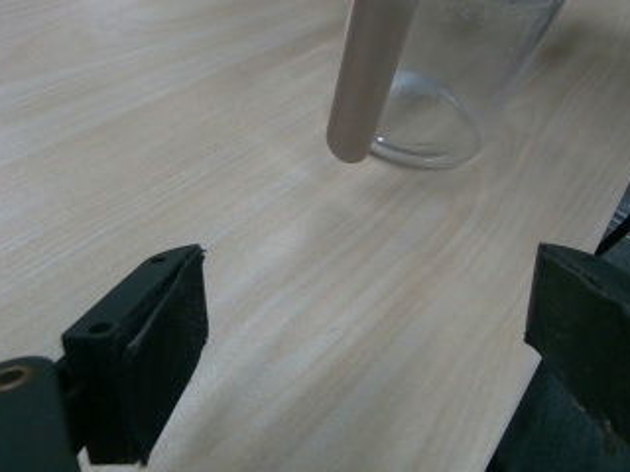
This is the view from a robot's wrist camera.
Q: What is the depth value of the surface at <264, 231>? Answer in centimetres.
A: Its depth is about 16.0 centimetres.
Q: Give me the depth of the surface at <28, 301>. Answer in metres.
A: It's 0.132 metres away.
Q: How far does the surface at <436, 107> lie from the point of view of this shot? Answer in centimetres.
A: Somewhere near 16.4 centimetres.
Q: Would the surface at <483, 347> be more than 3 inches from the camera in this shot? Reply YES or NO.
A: YES
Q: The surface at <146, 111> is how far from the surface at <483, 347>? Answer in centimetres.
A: Approximately 16.9 centimetres.
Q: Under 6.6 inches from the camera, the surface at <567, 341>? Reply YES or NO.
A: YES
